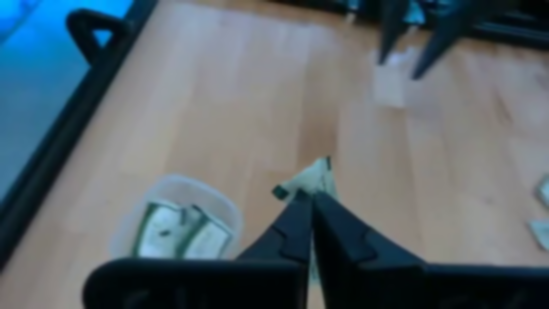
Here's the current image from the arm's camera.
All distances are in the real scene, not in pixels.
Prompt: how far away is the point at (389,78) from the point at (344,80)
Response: 2.8 inches

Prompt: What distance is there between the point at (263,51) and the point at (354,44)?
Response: 5.8 inches

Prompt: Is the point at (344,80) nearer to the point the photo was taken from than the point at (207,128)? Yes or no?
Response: no

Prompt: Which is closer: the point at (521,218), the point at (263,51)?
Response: the point at (521,218)

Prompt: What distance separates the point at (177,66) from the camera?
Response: 14.5 inches

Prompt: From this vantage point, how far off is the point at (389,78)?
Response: 16.1 inches

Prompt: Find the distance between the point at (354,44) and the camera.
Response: 17.2 inches

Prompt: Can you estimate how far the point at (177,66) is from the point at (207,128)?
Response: 4.3 inches

